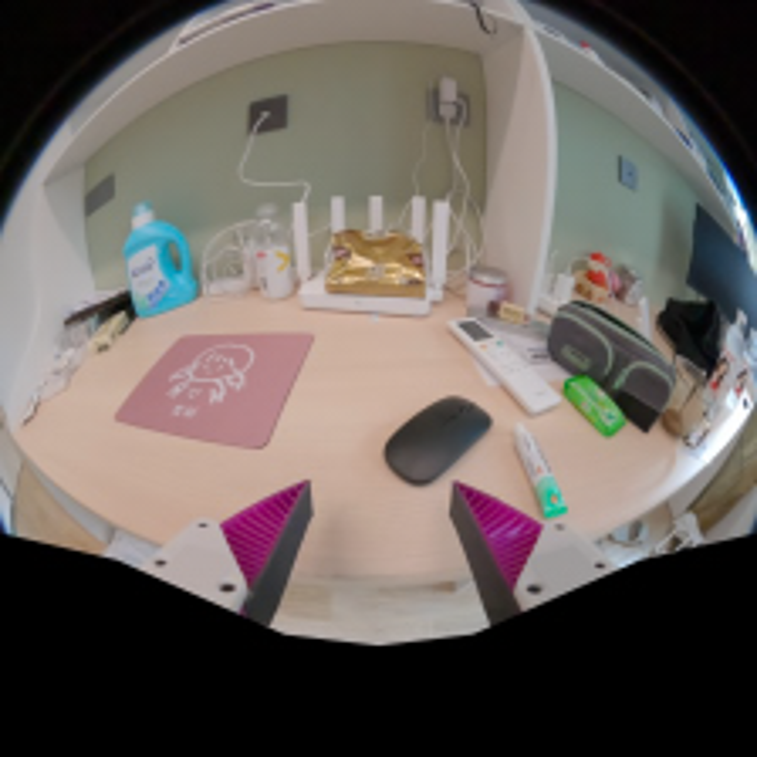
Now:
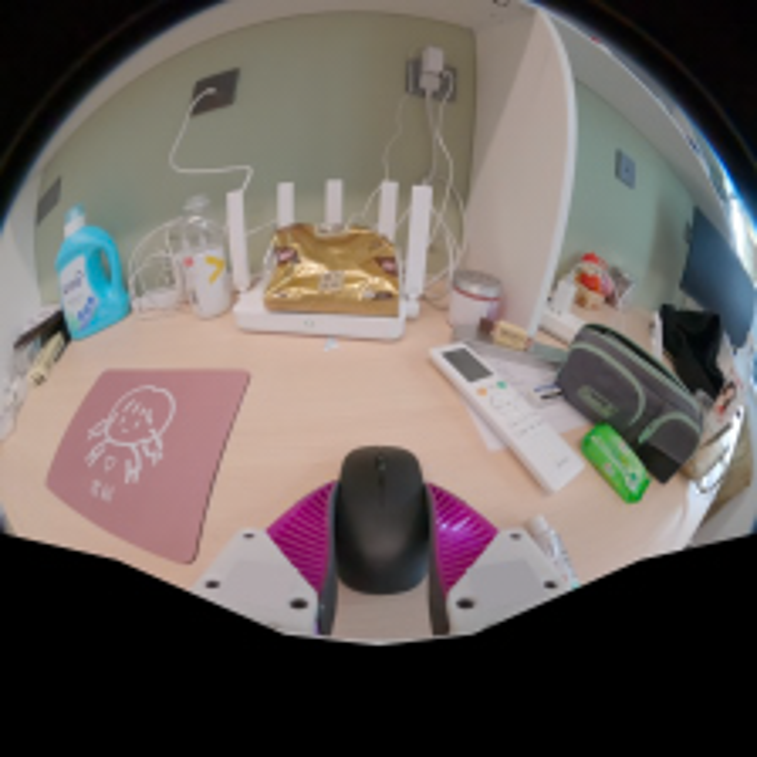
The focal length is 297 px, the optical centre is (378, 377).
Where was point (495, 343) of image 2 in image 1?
[500, 319]
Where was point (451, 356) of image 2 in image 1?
[463, 325]
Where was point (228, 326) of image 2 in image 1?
[292, 306]
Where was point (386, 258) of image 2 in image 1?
[415, 254]
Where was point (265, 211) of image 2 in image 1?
[320, 218]
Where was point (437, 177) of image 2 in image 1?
[457, 191]
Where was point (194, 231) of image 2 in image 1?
[261, 232]
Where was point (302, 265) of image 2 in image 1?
[353, 260]
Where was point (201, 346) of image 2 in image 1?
[271, 319]
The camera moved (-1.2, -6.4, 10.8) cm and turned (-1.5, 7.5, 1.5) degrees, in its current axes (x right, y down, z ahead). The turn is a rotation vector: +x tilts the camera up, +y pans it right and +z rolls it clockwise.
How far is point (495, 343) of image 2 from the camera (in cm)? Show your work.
Match in image 1: (500, 319)
Lens distortion: too large to triangulate
Estimated depth ≈ 33.5 cm
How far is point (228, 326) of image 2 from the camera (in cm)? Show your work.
Match in image 1: (292, 306)
Lens distortion: too large to triangulate
Estimated depth ≈ 37.0 cm
